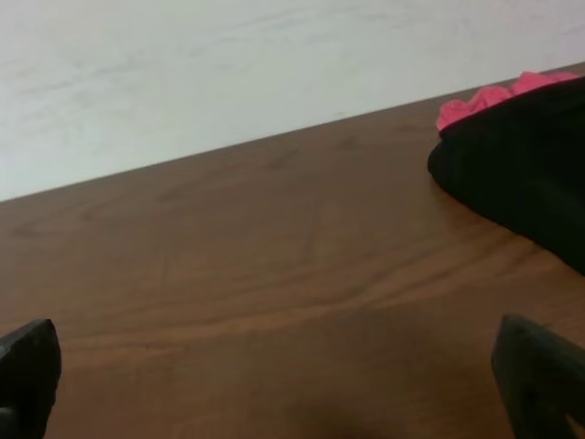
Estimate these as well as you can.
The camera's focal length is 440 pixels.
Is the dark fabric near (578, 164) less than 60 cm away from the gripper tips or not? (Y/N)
Y

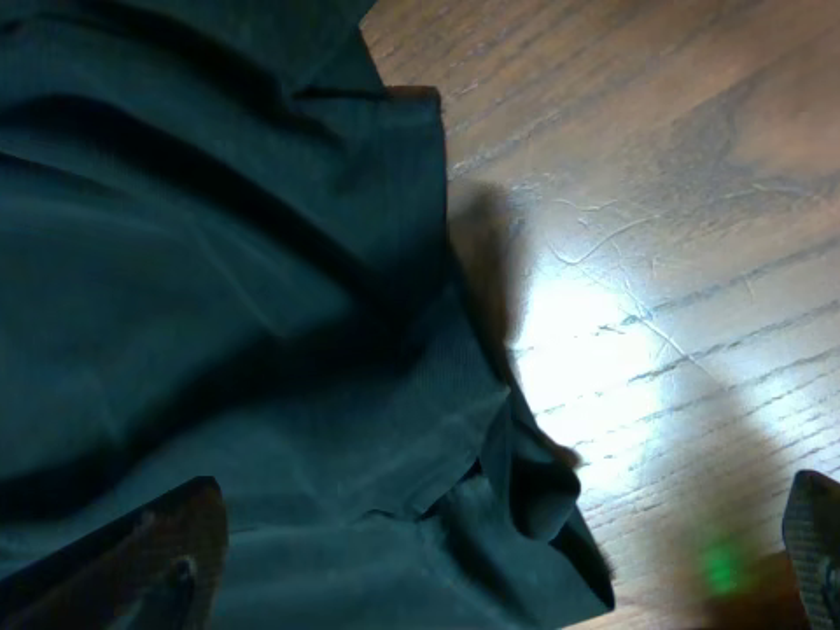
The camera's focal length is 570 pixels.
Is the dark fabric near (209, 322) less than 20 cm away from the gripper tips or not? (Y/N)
Y

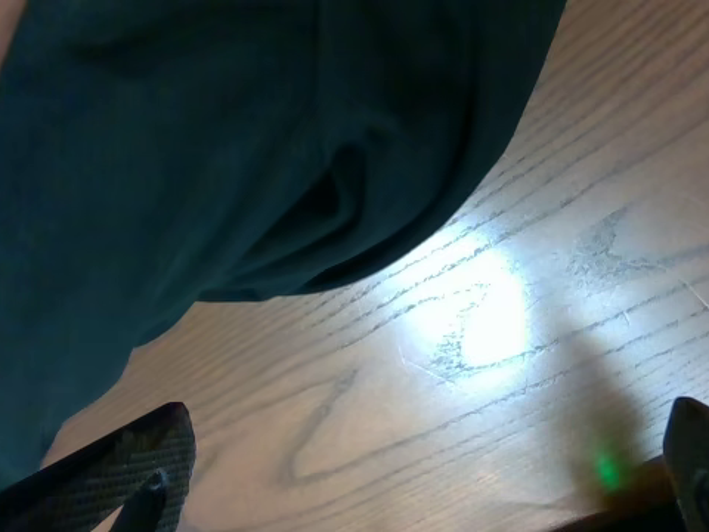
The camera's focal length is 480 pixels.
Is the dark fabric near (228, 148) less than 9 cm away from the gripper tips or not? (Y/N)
N

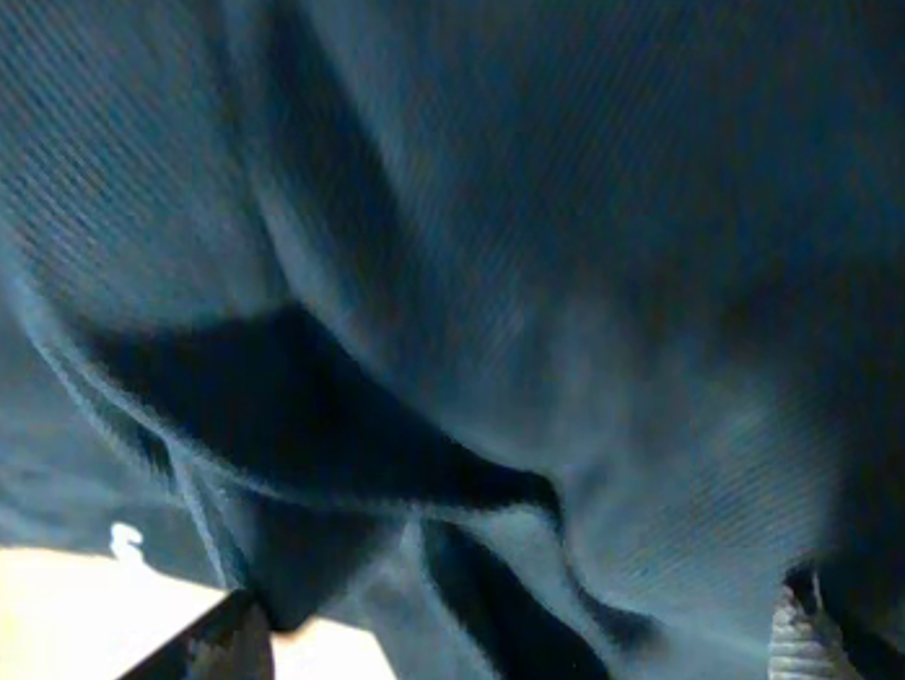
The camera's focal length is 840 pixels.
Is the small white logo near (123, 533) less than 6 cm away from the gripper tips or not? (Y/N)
N

